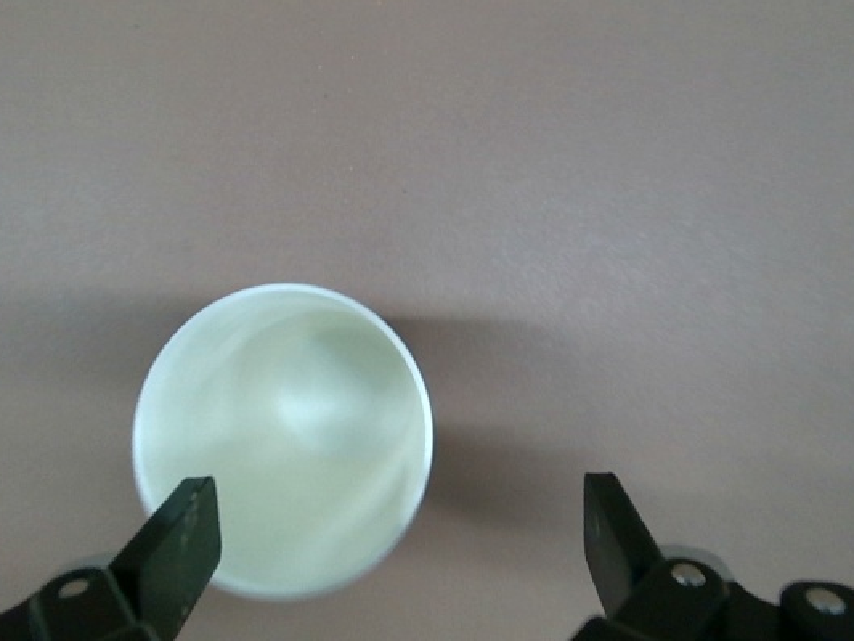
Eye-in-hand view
> Lateral shift needed to align the end effector with the cup, in cm?
left 5
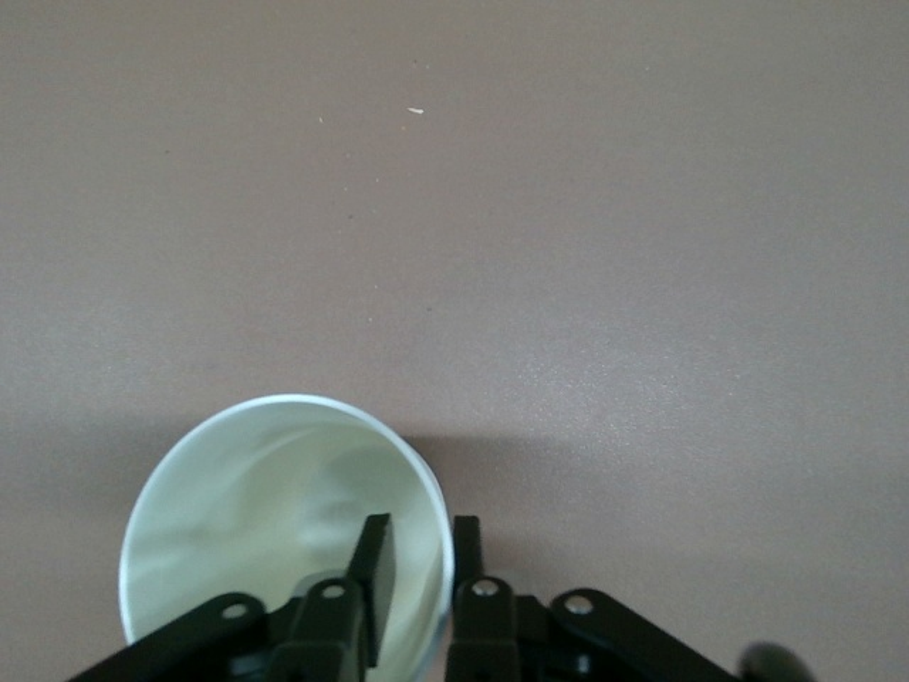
> Lateral shift needed to align the end effector with the cup, in cm?
left 5
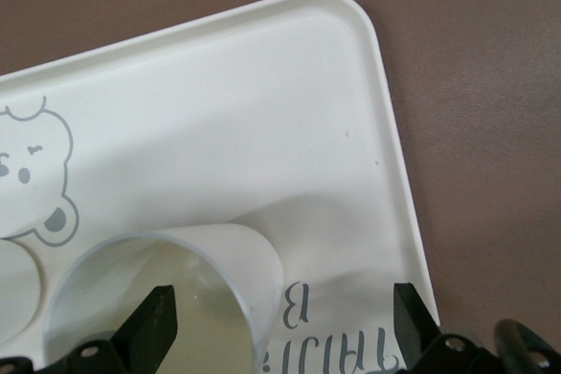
> Lateral shift needed to align the end effector with the cream bear-printed tray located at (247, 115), in cm?
left 2
